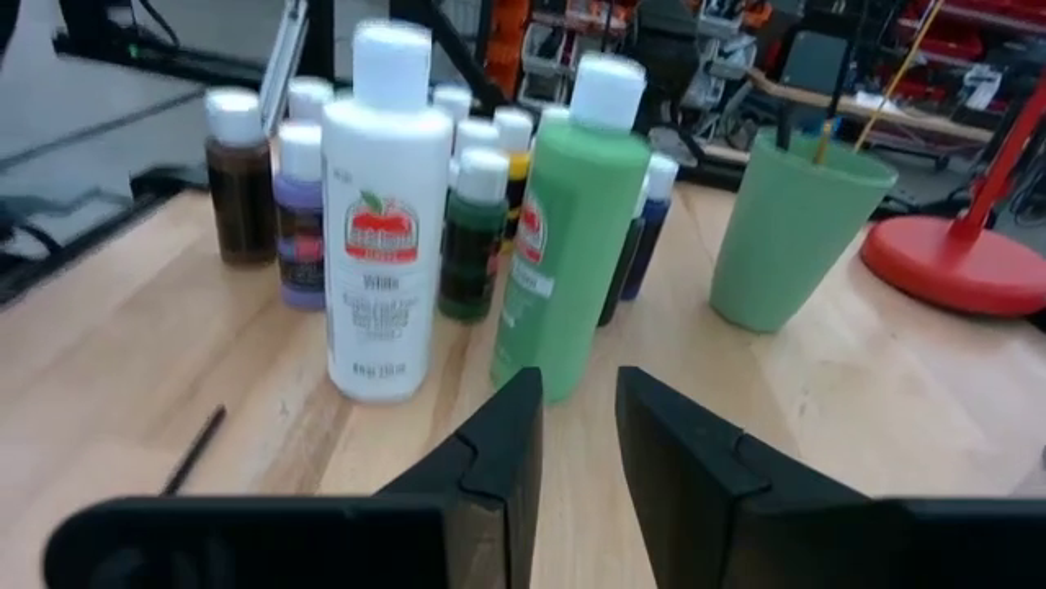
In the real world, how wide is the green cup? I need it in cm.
7.1cm
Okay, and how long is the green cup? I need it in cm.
13.3cm
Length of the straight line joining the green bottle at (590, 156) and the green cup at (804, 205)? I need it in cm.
17.4cm
